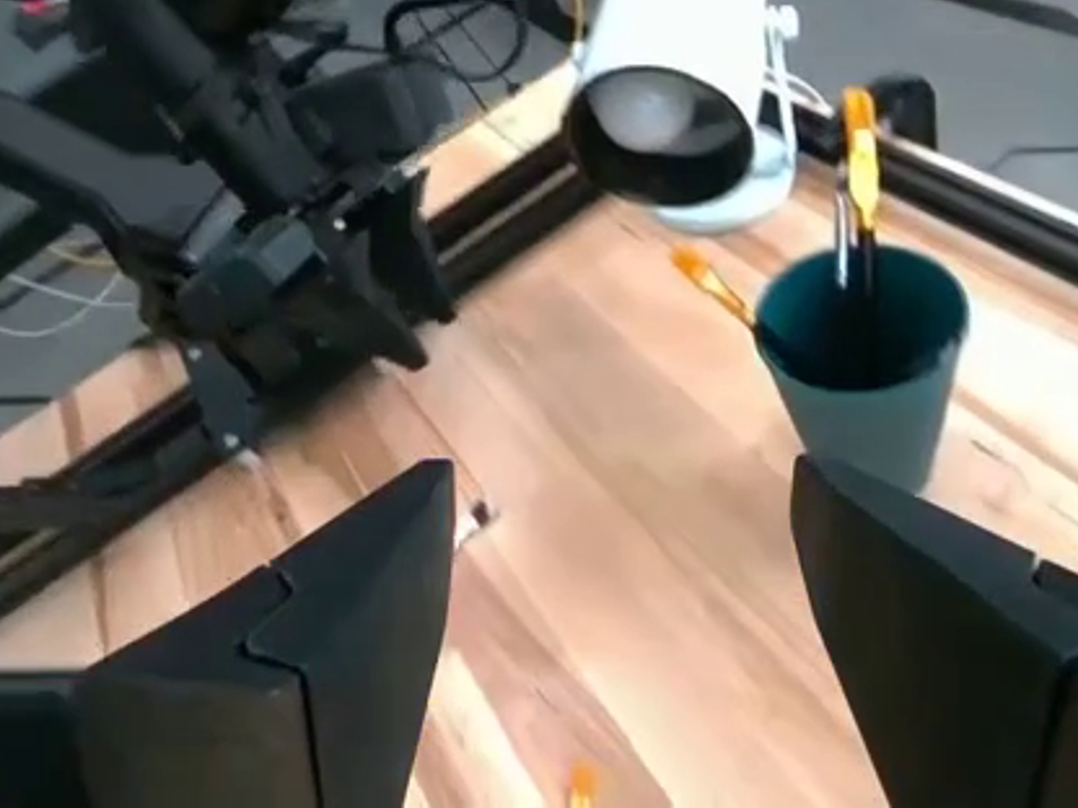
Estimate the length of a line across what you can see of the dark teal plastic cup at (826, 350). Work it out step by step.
Actual span ≈ 7.6 cm
Endpoints: (757, 333), (953, 382)
Span in pixels = sqrt((953 - 757)^2 + (382 - 333)^2) = 202 px
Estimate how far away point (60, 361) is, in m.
2.203
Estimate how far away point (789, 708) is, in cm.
34.5
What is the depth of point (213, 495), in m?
0.536
